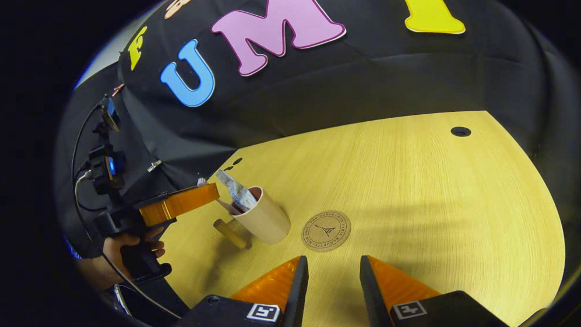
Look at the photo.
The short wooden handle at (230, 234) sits 29.2 cm from the camera.
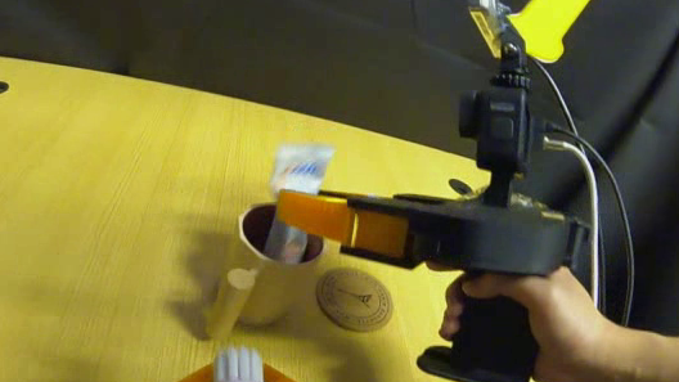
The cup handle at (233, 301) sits 27.5 cm from the camera.
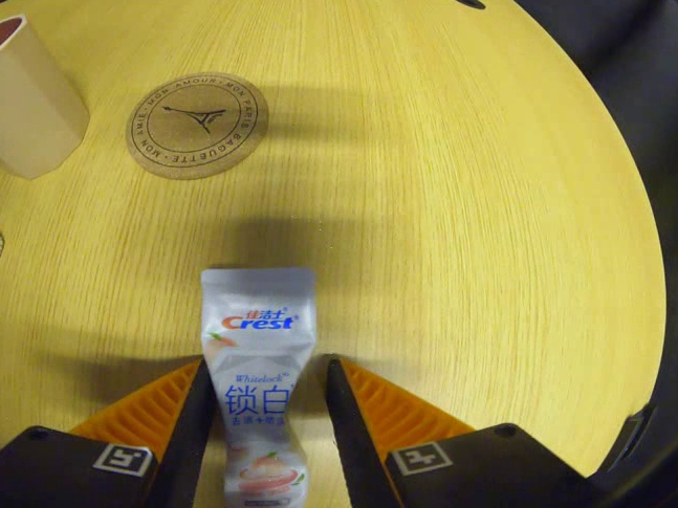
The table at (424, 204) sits 18.6 cm from the camera.
